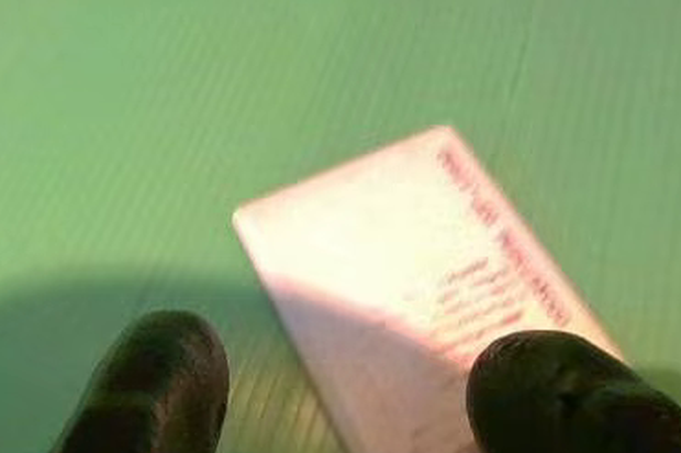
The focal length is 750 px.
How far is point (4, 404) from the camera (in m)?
0.129
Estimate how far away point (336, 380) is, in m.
0.121
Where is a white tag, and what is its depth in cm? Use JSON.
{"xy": [397, 261], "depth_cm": 12.9}
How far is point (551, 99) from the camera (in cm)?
14.3
